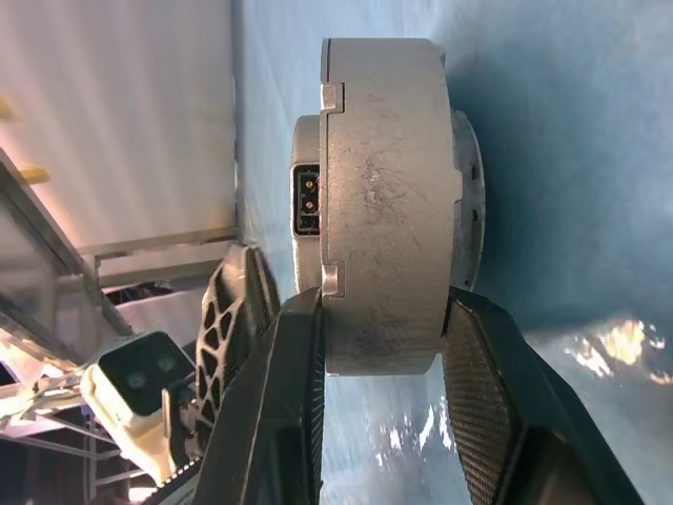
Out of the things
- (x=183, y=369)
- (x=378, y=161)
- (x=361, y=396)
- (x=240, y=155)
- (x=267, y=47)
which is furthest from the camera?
(x=240, y=155)

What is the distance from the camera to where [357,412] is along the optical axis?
280 mm

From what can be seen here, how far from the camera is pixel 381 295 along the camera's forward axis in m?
0.084

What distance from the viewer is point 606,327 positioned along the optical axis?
0.092 m

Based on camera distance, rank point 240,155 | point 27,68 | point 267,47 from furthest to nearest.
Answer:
point 240,155 → point 27,68 → point 267,47

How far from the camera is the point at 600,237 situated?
90 millimetres

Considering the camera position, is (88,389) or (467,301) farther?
(88,389)

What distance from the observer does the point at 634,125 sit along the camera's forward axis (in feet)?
0.261

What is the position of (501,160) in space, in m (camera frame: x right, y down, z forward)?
(0.046, -0.026, 0.113)

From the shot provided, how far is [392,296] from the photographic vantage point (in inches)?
3.30

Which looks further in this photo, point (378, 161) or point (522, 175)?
point (522, 175)

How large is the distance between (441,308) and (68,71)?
2.410 feet

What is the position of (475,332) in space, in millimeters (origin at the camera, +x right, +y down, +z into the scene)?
(25, 14, 73)

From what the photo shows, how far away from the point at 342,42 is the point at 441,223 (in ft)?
0.166

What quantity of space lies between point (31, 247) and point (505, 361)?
3.080 feet

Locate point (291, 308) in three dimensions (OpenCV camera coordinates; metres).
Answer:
(-0.008, 0.011, 0.084)

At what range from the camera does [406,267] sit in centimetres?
8.2

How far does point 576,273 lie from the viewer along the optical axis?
96mm

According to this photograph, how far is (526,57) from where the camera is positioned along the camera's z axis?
10.1 cm

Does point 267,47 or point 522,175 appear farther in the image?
point 267,47

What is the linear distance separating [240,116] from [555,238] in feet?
2.160

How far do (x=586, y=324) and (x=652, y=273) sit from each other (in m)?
0.020

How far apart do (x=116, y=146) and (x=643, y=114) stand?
840 millimetres
